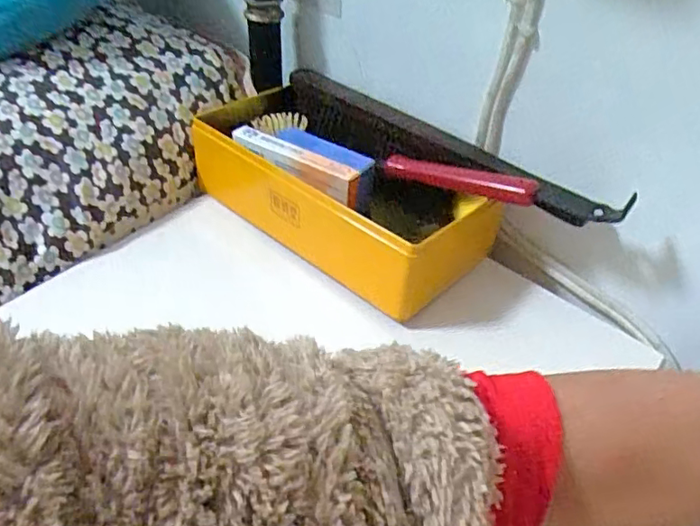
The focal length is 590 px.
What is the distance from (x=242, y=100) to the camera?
674 mm

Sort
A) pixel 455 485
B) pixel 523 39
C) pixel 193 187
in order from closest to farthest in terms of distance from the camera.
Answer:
1. pixel 455 485
2. pixel 523 39
3. pixel 193 187

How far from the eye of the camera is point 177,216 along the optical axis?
0.63m

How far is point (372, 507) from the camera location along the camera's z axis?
0.576ft

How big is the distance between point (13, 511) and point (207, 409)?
54mm

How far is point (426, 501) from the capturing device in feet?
0.60

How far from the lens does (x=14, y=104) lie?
0.56 metres

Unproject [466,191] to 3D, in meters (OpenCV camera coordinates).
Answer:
(0.107, -0.065, 0.543)

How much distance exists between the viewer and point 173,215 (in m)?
0.63

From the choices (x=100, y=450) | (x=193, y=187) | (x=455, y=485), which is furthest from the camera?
(x=193, y=187)

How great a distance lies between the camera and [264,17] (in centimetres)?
62.1

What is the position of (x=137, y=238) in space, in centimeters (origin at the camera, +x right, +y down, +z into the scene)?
(-21.7, -2.5, 61.0)

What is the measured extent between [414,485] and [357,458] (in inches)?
0.88

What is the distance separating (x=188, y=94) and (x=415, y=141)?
250 millimetres

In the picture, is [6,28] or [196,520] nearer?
[196,520]

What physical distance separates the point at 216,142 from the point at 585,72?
13.60 inches

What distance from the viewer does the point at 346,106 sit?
623 millimetres

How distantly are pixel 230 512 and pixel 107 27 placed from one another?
62.2 cm

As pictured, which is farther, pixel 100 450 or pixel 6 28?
pixel 6 28

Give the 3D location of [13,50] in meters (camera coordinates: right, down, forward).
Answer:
(-0.328, -0.207, 0.588)

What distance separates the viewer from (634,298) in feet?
1.84

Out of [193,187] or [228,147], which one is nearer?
[228,147]

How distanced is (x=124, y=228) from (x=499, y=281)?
376mm
